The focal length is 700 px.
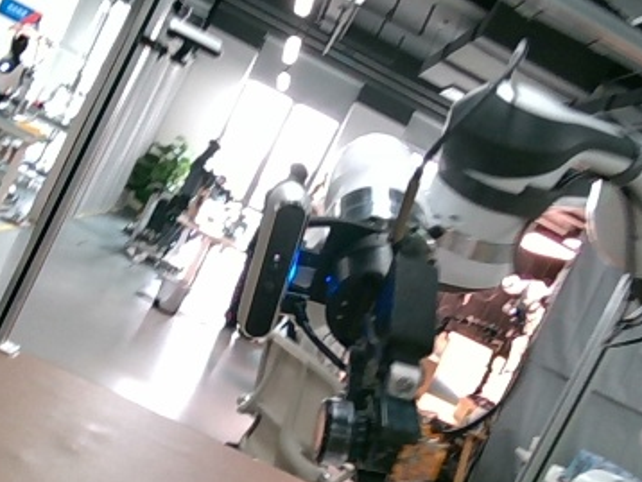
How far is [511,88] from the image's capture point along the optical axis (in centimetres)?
53.8

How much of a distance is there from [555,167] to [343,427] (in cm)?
26.7

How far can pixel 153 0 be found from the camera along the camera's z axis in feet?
4.371

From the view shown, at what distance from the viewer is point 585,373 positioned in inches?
71.56

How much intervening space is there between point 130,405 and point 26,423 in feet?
1.060

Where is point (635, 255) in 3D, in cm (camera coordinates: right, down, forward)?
(34.2, 1.6, 75.4)

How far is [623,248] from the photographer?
2.512ft

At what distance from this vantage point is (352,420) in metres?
0.442

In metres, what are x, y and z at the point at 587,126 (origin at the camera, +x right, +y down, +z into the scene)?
(0.216, -0.093, 0.565)

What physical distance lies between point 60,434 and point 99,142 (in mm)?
566

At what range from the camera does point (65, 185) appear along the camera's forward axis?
1.354m

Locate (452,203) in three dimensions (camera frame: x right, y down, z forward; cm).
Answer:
(10.5, -3.0, 55.8)

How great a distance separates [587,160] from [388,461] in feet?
1.034

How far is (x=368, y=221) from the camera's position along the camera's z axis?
48.7 cm

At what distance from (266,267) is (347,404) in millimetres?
104

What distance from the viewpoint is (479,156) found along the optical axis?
0.536 m

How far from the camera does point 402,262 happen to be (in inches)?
18.12

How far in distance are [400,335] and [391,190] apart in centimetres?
12.5
